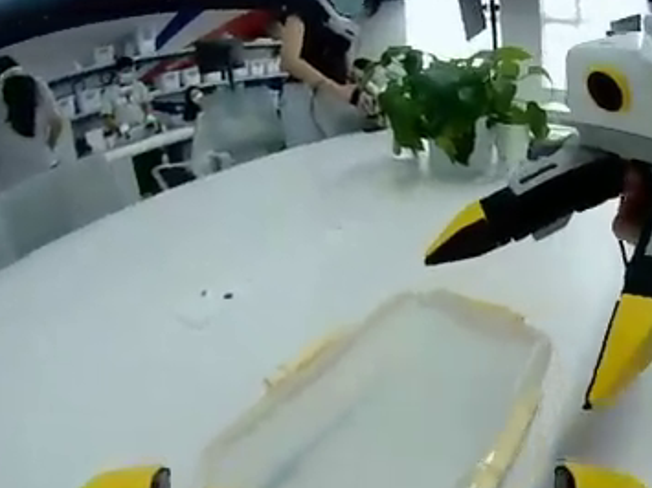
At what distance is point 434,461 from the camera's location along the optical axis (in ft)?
0.644

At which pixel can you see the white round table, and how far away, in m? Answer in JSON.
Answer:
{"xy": [78, 378], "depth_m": 0.302}

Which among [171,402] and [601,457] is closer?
[601,457]

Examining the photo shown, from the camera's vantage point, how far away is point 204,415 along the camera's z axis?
253 mm

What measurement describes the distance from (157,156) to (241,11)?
3673 mm

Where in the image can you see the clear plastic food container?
(382, 459)

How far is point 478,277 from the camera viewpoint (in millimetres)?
384

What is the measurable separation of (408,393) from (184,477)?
6.43 inches

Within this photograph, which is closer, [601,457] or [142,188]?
[601,457]

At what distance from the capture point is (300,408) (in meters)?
0.252

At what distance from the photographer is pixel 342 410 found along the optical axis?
24.5cm

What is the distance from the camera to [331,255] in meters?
0.468

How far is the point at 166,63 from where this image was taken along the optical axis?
461.1cm

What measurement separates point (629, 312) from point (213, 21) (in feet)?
20.009

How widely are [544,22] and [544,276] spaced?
5.963 metres

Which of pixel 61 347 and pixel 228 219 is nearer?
pixel 61 347

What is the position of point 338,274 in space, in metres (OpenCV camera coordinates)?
(0.014, 0.033, 0.424)

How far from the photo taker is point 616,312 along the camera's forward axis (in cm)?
11.7

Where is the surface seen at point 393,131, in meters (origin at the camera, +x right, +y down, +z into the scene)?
(0.125, -0.219, 0.723)
